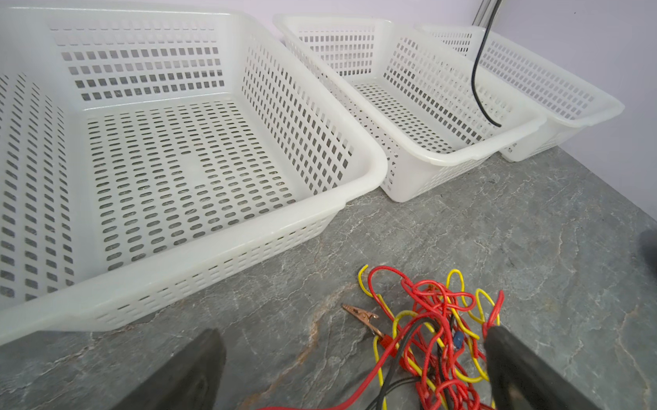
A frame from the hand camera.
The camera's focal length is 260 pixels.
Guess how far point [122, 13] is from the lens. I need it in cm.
approx. 31.4 cm
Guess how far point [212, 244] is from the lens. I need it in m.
approx. 0.148 m
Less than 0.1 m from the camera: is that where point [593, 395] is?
nope
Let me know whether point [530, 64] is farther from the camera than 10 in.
yep
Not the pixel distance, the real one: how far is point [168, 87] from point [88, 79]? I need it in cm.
approx. 7.9 cm
